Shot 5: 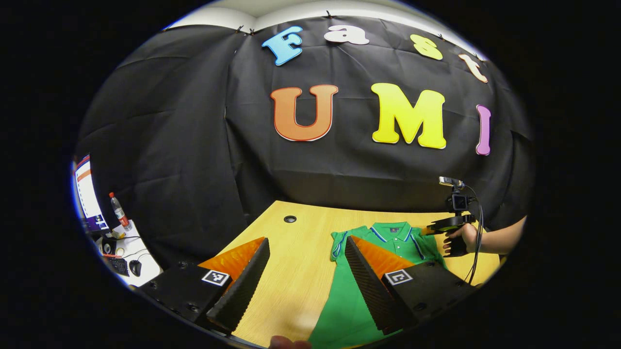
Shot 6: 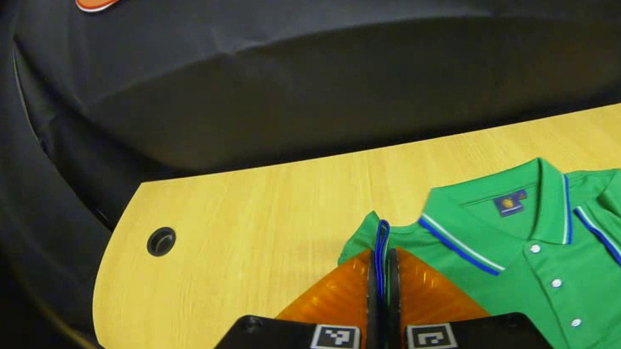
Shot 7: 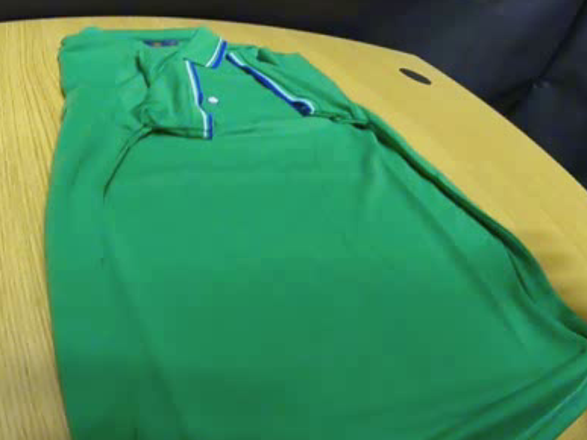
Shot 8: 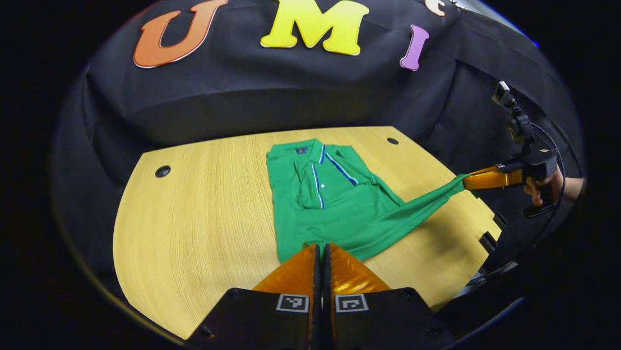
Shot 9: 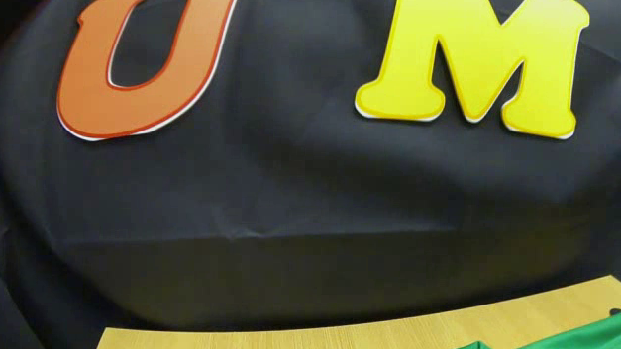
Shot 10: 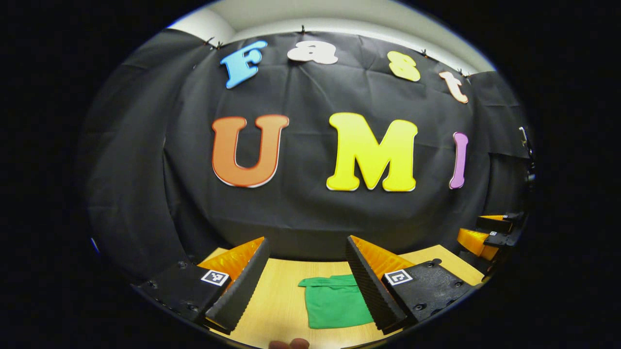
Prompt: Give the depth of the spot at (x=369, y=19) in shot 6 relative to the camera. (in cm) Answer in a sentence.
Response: The distance between the lens and the spot at (x=369, y=19) in shot 6 is 22.9 cm.

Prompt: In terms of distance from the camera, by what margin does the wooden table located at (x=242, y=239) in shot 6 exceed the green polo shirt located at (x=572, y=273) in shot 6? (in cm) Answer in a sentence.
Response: Along the optical axis, the wooden table located at (x=242, y=239) in shot 6 lies beyond the green polo shirt located at (x=572, y=273) in shot 6 by 15.8 cm.

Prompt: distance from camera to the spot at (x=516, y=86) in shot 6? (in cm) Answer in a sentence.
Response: The distance from the camera to the spot at (x=516, y=86) in shot 6 is 25.9 cm.

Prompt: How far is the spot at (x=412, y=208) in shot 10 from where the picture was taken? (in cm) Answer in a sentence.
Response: The distance from the camera to the spot at (x=412, y=208) in shot 10 is 47.0 cm.

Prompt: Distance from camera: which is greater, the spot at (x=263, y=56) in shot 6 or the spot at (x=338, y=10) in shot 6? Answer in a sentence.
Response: Between the spot at (x=263, y=56) in shot 6 and the spot at (x=338, y=10) in shot 6, the more distant from the lens is the spot at (x=263, y=56) in shot 6.

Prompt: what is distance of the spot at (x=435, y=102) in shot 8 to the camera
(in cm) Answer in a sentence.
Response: Along the camera's viewing axis, the spot at (x=435, y=102) in shot 8 is 70.6 cm out.

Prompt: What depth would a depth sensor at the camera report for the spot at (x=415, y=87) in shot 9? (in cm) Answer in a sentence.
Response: The depth of the spot at (x=415, y=87) in shot 9 is 32.9 cm.

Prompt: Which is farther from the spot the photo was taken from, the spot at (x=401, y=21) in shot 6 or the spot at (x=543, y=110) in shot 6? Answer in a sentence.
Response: Comparing the spot at (x=543, y=110) in shot 6 and the spot at (x=401, y=21) in shot 6, the more distant object is the spot at (x=543, y=110) in shot 6.

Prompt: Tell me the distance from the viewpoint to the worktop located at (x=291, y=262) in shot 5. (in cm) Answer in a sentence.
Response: Looking through the camera, the worktop located at (x=291, y=262) in shot 5 is about 39.4 cm away.

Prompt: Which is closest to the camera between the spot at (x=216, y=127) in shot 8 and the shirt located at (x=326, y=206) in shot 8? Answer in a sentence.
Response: Of the spot at (x=216, y=127) in shot 8 and the shirt located at (x=326, y=206) in shot 8, the lower depth value goes to the shirt located at (x=326, y=206) in shot 8.

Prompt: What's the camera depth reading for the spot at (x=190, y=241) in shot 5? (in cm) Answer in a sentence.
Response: The estimated depth of the spot at (x=190, y=241) in shot 5 from the camera is 55.6 cm.

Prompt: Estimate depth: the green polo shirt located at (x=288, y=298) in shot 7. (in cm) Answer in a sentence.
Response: Measured from the camera, the green polo shirt located at (x=288, y=298) in shot 7 is 24.0 cm away.

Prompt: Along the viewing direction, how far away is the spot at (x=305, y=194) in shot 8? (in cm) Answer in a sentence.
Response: From where the picture was taken, the spot at (x=305, y=194) in shot 8 is about 38.4 cm away.

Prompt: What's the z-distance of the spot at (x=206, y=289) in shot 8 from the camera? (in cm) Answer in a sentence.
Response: The distance between the lens and the spot at (x=206, y=289) in shot 8 is 21.9 cm.

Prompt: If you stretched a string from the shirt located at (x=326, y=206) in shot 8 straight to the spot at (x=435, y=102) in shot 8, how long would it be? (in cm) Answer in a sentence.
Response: In the real scene, the shirt located at (x=326, y=206) in shot 8 and the spot at (x=435, y=102) in shot 8 are separated by 87.9 cm, point to point.

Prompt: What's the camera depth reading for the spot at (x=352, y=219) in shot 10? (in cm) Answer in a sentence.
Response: Seen from the camera, the spot at (x=352, y=219) in shot 10 lies at a depth of 47.4 cm.

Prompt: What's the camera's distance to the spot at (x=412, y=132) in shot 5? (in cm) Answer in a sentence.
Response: From the look of it, the spot at (x=412, y=132) in shot 5 is 50.5 cm from the camera.

